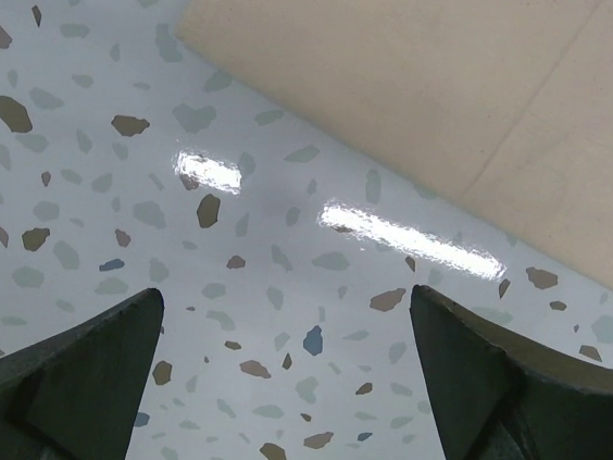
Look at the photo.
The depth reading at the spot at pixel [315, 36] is 20 cm.
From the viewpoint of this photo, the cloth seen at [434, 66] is 20 cm away.
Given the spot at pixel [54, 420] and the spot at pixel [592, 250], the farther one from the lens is the spot at pixel [592, 250].
